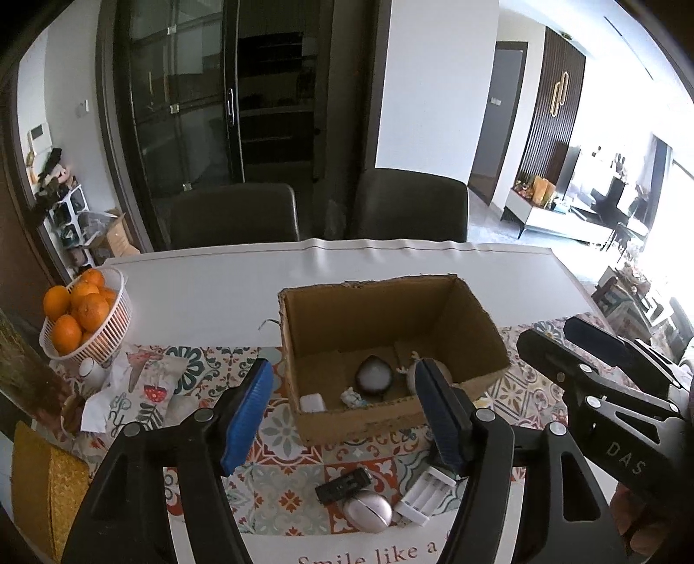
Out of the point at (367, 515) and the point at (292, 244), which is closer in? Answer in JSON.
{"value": "point at (367, 515)"}
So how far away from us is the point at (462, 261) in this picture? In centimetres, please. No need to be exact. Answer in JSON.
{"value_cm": 62}
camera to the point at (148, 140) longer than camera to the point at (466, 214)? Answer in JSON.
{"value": true}
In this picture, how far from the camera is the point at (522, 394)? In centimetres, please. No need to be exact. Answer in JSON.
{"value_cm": 36}
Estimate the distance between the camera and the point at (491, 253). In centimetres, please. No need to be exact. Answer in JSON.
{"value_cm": 65}
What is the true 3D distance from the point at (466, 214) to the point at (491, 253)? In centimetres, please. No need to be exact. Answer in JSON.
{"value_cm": 20}
